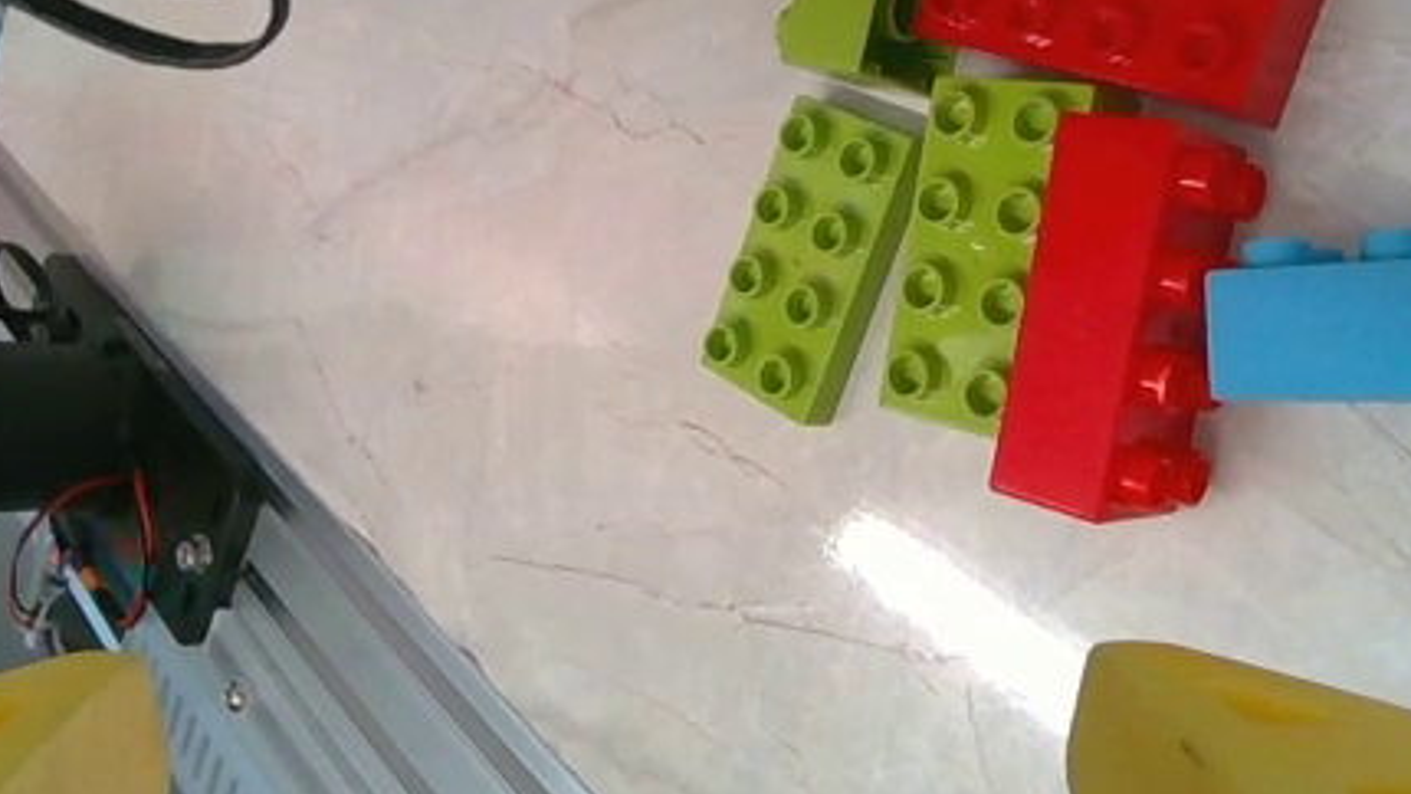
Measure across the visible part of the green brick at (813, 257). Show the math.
Real size ~ 6.2 cm
Endpoints: (762, 401), (863, 120)
Size in the image = sqrt((863 - 762)**2 + (401 - 120)**2) = 299 px
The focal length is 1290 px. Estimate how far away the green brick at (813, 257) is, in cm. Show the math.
Depth = focal length * real size / size in the image = 1290 * 6.2 / 299 = 26.7 cm
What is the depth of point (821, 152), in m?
0.269
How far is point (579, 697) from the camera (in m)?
0.316
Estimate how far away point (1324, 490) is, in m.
0.204
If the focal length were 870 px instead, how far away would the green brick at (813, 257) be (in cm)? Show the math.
Depth = focal length * real size / size in the image = 870 * 6.2 / 299 = 18.0 cm
